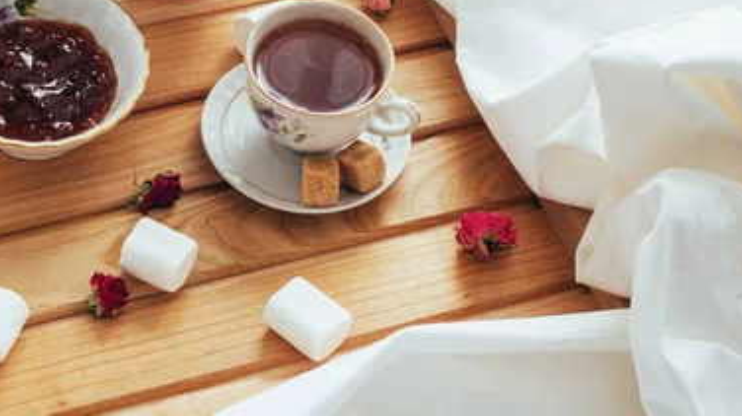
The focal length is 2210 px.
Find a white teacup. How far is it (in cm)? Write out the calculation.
Location: (310, 121)
Endpoints: (241, 16), (395, 135)
Apparent span = √((395 − 241)² + (135 − 16)²) = 195 px
Real span ≈ 11.2 cm
Depth = focal length × real span / apparent span = 2210 × 11.2 / 195 = 126.9 cm
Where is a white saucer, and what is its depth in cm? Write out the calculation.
Location: (271, 158)
Endpoints: (202, 127), (383, 190)
Apparent span = √((383 − 202)² + (190 − 127)²) = 192 px
Real span ≈ 11.4 cm
Depth = focal length × real span / apparent span = 2210 × 11.4 / 192 = 131.2 cm
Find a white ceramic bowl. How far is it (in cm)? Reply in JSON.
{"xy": [38, 6], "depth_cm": 133.7}
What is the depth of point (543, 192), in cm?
127.7
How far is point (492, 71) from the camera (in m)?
1.326
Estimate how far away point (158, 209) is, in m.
1.282
